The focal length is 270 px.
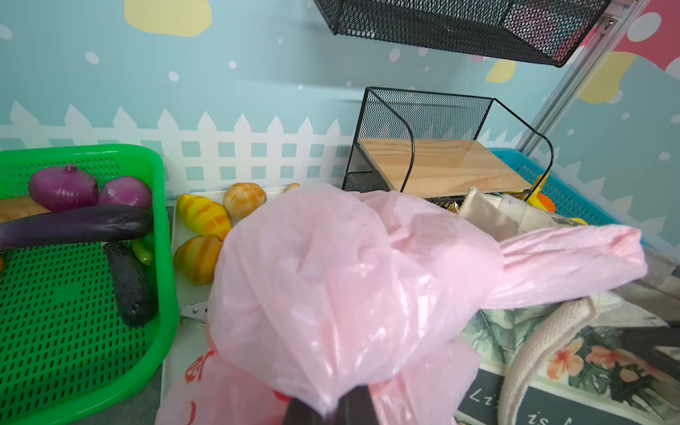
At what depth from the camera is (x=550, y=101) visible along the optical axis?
69.4 cm

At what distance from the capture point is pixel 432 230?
0.364 feet

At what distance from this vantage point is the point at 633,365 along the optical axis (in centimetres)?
13.0

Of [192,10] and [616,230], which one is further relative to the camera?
[192,10]

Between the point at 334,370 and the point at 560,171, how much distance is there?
864mm

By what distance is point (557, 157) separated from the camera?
71.0 cm

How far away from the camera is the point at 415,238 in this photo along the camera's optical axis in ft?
0.35

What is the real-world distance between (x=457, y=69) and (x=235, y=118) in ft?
1.49

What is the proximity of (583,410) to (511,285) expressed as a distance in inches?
2.56

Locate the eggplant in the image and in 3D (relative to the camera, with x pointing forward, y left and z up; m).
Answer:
[67,225], at (0.344, 0.366, -0.017)

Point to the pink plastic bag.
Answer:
[336, 287]

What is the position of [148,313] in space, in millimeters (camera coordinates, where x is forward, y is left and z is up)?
(324, 239, -117)

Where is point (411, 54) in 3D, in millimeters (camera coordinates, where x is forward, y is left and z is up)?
(503, -134, 278)

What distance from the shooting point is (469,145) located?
1.824ft

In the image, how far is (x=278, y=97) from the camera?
1.540ft

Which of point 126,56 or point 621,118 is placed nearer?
point 126,56

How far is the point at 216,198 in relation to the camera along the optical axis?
518mm

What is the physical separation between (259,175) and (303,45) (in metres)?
0.25

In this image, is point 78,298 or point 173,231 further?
point 173,231
